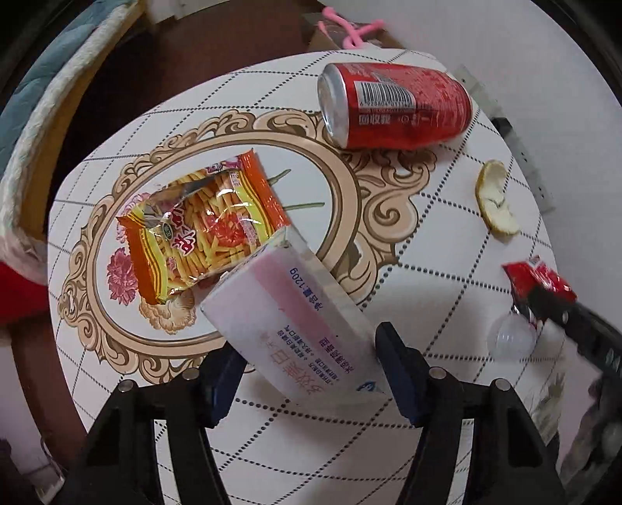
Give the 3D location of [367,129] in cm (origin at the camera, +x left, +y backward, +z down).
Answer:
(-3.1, -11.9, -7.7)

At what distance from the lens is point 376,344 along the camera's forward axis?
9.8 cm

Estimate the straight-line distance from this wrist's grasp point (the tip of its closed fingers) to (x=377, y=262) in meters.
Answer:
0.055

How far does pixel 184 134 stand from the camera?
16.3 centimetres

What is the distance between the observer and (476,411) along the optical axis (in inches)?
2.18

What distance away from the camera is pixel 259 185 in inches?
5.79

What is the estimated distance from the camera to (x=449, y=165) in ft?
0.504

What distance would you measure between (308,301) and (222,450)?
144 mm

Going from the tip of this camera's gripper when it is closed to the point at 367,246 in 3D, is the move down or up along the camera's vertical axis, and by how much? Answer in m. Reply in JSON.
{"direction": "up", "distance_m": 0.046}

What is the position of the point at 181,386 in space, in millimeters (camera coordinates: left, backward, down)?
(45, -65, 42)

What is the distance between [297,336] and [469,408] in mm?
71

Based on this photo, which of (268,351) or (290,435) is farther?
(290,435)

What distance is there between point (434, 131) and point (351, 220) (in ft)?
0.276

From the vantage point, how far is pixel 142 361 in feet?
0.447

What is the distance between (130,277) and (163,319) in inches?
1.86

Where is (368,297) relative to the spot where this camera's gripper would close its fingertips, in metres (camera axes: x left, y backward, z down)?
(-0.034, -0.011, -0.014)

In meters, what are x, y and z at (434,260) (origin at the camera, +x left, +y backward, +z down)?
(-0.080, -0.144, -0.002)

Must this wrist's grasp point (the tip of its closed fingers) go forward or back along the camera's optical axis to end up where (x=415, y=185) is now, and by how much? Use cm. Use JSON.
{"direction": "forward", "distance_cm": 2.1}

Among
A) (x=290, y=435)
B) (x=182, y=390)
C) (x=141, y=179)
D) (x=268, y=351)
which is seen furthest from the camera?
(x=141, y=179)

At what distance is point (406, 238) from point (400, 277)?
2.6cm

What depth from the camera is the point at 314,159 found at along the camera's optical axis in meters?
0.155

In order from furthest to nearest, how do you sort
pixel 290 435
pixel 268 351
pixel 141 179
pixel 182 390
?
pixel 141 179 > pixel 290 435 > pixel 268 351 > pixel 182 390

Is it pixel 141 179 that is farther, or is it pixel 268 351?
pixel 141 179

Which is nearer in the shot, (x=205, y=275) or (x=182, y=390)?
(x=182, y=390)

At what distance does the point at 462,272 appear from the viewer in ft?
0.466

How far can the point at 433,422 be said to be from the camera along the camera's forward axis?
0.163 feet
